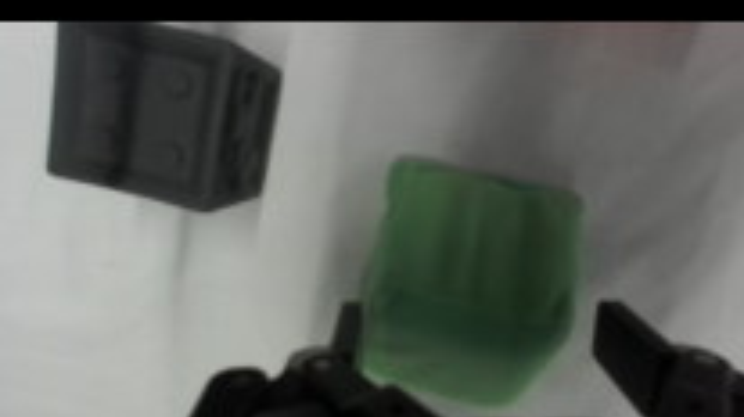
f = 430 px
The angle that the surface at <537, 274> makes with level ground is 26 degrees.
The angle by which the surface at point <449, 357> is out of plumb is 72 degrees.
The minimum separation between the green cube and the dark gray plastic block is 2.0 inches.
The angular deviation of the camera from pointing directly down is 9 degrees.
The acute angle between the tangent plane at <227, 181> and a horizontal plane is 89 degrees.
